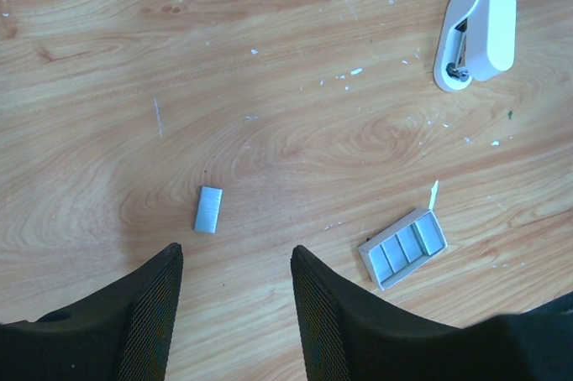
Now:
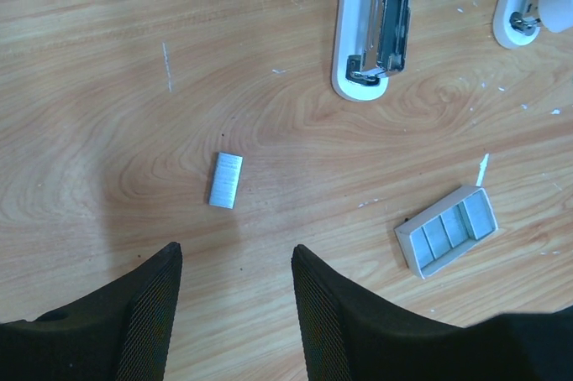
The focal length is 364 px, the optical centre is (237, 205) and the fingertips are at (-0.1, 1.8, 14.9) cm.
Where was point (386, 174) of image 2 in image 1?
[347, 201]
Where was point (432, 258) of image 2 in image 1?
[391, 273]
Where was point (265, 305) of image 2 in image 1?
[245, 316]
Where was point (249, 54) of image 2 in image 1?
[226, 105]
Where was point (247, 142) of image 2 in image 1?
[226, 176]
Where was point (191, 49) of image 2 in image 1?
[177, 103]
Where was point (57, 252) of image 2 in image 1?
[67, 272]
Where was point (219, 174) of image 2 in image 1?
[202, 204]
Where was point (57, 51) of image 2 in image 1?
[68, 108]
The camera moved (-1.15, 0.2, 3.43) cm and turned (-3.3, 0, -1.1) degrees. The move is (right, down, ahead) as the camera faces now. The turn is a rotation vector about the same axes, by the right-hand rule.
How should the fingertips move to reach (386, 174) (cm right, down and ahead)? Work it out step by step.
Match in image 1: (347, 201)
Lens distortion: small
Corrected for the turn = (347, 201) rotated by (3.3, 0, 1.1) degrees = (347, 182)
Disparity in x = 347 − 386 = -39 px
Pixels from centre = 347 − 237 = 110 px
Depth = (focal length × move right − pixels from centre × move ahead) ÷ disparity = (364 × (-1.15) − 110 × 3.43) ÷ (-39) = (-418.6 − 377.3) ÷ (-39) = -795.9 ÷ (-39) = 20.4 cm
Right of the camera = (x − centre x) × depth ÷ focal length = (386 − 237) × 20.4 ÷ 364 = 8.4 cm
Down from the camera = (y − centre y) × depth ÷ focal length = (174 − 205) × 20.4 ÷ 364 = -1.7 cm
From the fingertips = (right, down, depth) − fingertips = (8.4, -1.7, 20.4) − (-0.1, 1.8, 14.9) = (8.5, -3.5, 5.5) cm
Is that point where the fingertips would close? no
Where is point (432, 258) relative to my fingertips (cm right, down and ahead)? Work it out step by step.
Match in image 1: (391, 273)
Lens distortion: small
Corrected for the turn = (391, 273) rotated by (3.3, 0, 1.1) degrees = (388, 254)
Disparity in x = 388 − 432 = -44 px
Pixels from centre = 388 − 237 = 151 px
Depth = (focal length × move right − pixels from centre × move ahead) ÷ disparity = (364 × (-1.15) − 151 × 3.43) ÷ (-44) = (-418.6 − 517.93) ÷ (-44) = -936.53 ÷ (-44) = 21.3 cm
Right of the camera = (x − centre x) × depth ÷ focal length = (432 − 237) × 21.3 ÷ 364 = 11.4 cm
Down from the camera = (y − centre y) × depth ÷ focal length = (258 − 205) × 21.3 ÷ 364 = 3.1 cm
From the fingertips = (right, down, depth) − fingertips = (11.4, 3.1, 21.3) − (-0.1, 1.8, 14.9) = (11.5, 1.3, 6.4) cm
Is that point where the fingertips would close? no
